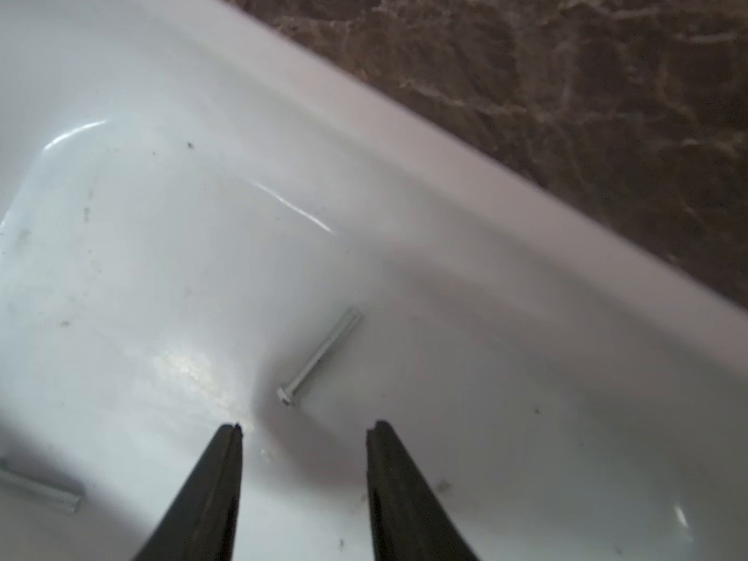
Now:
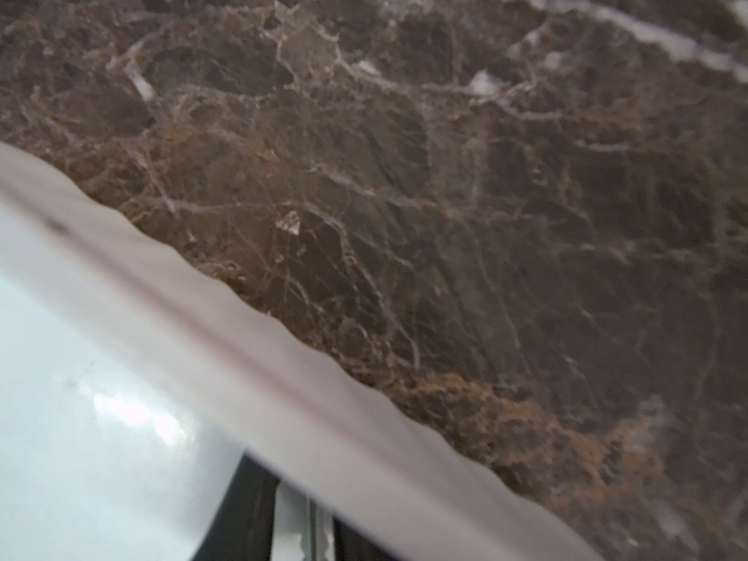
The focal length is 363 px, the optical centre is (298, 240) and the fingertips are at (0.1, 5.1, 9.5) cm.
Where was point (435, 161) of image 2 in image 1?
[524, 68]
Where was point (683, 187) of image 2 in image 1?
out of view
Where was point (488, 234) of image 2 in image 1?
[582, 135]
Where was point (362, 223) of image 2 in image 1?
[452, 132]
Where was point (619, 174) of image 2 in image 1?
[725, 64]
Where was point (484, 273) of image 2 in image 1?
[578, 174]
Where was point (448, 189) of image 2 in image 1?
[538, 93]
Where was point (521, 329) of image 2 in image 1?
[619, 227]
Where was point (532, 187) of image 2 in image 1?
[628, 86]
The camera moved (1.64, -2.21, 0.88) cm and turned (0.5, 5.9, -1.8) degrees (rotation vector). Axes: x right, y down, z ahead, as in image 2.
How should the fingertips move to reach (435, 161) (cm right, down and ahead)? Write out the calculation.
Same point in image 1: (524, 68)
Lens distortion: small
Without the rotation = (524, 68) rotated by (-0.5, -5.9, 1.8) degrees = (479, 88)
Disparity in y = 88 − 161 = -73 px
Pixels from centre = 88 − 240 = -152 px
Depth = (focal length × move down − pixels from centre × move ahead) / disparity = (363 × (-2.21) − (-152) × 0.88) / (-73) = (-802.23 − (-133.76)) / (-73) = -668.47 / (-73) = 9.2 cm
Right of the camera ≈ 3.5 cm
Down from the camera ≈ -1.8 cm
Offset = (right, down, depth) − fingertips = (3.5, -1.8, 9.2) − (0.1, 5.1, 9.5) = (3.4, -6.9, -0.3) cm
Between the fingers? no
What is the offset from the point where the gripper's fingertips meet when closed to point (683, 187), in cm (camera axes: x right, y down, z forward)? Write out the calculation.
Same point in image 1: out of view, so can't triangulate
Estimated depth ≈ 9.7 cm
Right of the camera = (x − centre x) × depth / focal length = (683 − 298) × 9.7 / 363 = 10.3 cm
Down from the camera = (y − centre y) × depth / focal length = (187 − 240) × 9.7 / 363 = -1.4 cm
Offset = (right, down, depth) − fingertips = (10.3, -1.4, 9.7) − (0.1, 5.1, 9.5) = (10.2, -6.5, 0.2) cm
Between the fingers? no
